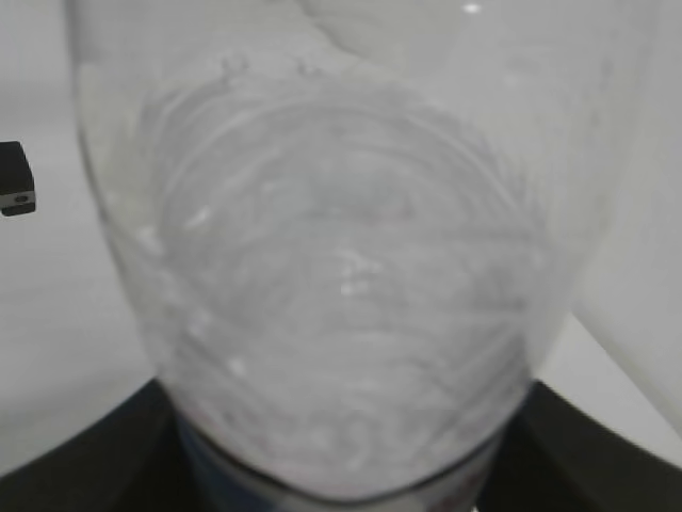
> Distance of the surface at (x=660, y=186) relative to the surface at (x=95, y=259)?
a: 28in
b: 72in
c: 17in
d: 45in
c
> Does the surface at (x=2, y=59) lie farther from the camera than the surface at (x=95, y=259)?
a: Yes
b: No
a
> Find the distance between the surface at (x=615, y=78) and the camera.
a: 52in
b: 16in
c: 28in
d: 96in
b
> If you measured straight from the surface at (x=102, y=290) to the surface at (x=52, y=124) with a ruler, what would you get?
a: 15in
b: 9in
b
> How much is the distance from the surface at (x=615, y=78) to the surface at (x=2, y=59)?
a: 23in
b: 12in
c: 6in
a
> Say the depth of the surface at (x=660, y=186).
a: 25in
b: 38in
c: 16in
c
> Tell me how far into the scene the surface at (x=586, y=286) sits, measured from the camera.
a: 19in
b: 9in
a
